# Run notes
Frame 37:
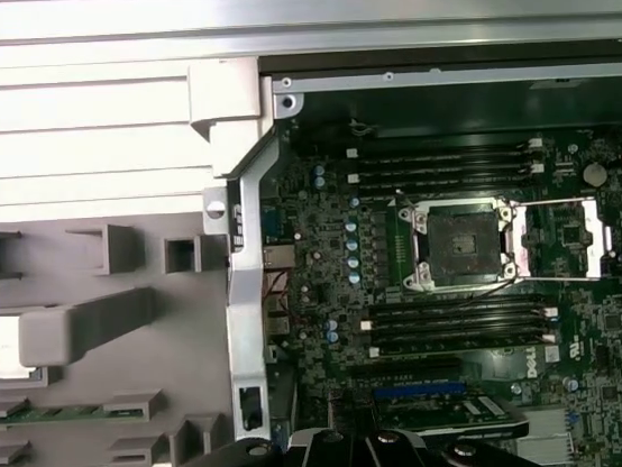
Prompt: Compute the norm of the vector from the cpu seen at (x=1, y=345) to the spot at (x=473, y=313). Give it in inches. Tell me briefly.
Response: Somewhere around 15 in.

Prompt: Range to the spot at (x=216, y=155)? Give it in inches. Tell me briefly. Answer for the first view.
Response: Maybe 9 in.

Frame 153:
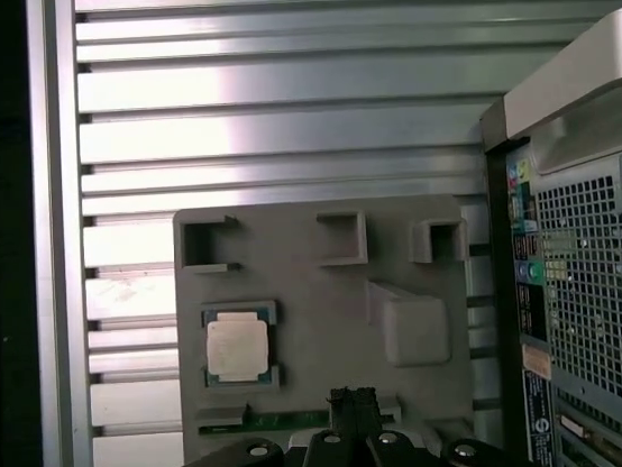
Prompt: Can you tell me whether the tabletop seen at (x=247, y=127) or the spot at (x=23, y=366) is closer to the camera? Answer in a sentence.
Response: The tabletop seen at (x=247, y=127) is closest.

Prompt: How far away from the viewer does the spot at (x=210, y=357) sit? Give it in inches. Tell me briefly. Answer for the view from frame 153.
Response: Looks like 13 in.

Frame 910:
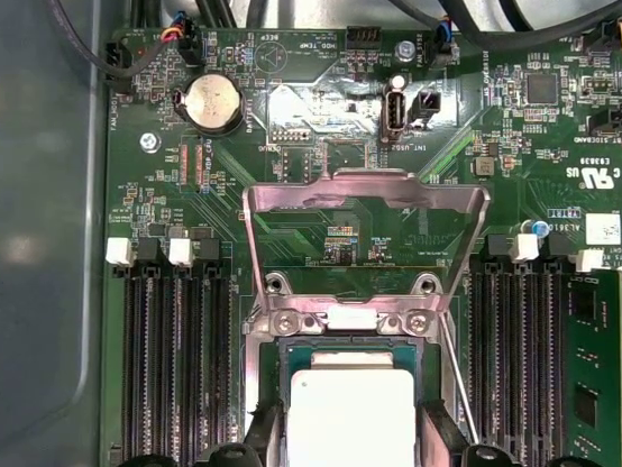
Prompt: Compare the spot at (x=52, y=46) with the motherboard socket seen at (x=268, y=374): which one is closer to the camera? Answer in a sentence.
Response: It looks like the spot at (x=52, y=46) is nearer.

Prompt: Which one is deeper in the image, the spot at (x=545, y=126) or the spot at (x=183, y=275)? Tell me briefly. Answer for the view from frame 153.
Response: Probably the spot at (x=183, y=275).

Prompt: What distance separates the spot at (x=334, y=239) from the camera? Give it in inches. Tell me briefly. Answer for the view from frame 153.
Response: Somewhere near 13 in.

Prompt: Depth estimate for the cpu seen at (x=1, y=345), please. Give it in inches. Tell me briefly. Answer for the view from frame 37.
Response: About 14 in.

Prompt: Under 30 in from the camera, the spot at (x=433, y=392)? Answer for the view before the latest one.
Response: yes

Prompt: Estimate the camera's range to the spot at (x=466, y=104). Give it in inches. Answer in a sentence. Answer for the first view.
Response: The spot at (x=466, y=104) sits about 11 in away.

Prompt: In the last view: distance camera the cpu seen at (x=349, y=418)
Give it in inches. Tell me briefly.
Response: About 6 in from the camera.

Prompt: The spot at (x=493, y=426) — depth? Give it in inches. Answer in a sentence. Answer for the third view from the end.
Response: I'd estimate 11 in.

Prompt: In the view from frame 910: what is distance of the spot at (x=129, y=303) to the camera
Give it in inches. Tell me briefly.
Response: Roughly 6 in.

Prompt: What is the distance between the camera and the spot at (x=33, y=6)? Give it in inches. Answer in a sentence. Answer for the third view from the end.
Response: The spot at (x=33, y=6) sits about 15 in away.

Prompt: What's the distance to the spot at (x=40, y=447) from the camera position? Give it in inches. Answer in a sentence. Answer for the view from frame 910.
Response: That's 5 in.

